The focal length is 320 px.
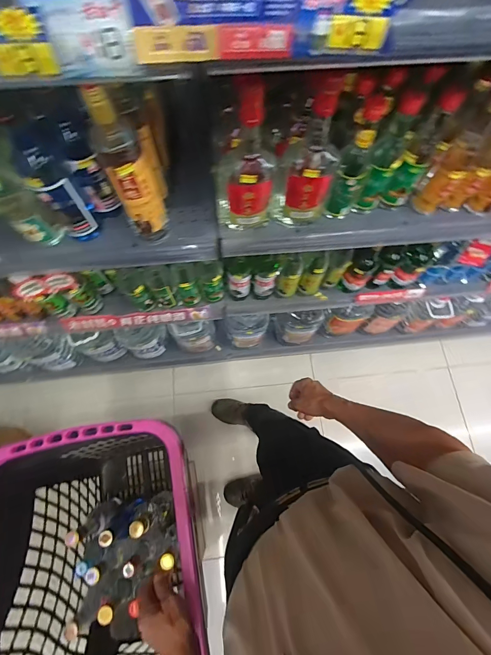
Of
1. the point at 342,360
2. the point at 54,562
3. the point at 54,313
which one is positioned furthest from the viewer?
the point at 342,360

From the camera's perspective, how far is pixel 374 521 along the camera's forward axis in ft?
0.856

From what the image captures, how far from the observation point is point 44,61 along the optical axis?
28.4 cm

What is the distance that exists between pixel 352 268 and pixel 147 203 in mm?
547

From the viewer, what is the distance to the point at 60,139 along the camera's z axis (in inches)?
18.40

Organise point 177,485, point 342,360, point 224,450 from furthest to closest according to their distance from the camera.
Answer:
point 342,360 > point 224,450 > point 177,485

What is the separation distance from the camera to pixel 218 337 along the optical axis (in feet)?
4.032

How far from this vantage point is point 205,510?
1.197 metres

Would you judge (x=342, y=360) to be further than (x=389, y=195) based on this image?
Yes

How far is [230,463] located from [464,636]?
1.183 meters

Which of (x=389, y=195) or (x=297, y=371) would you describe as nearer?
(x=389, y=195)

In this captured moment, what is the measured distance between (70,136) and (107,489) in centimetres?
90.8

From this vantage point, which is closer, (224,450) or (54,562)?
(54,562)

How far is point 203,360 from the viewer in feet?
4.235

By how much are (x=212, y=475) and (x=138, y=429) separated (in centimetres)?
79.0

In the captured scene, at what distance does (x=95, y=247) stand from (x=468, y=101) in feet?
2.369

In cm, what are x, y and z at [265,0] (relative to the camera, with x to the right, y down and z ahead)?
(1.7, -27.8, 26.9)

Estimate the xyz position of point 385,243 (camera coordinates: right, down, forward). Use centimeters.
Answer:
(31.7, -19.0, 71.2)

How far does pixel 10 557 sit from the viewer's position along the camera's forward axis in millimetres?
587

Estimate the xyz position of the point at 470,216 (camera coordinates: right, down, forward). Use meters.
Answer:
(0.451, -0.223, 0.631)

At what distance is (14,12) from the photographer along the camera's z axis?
0.849ft

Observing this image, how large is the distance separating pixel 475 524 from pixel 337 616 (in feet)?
0.354

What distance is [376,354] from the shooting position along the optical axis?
147.9 centimetres
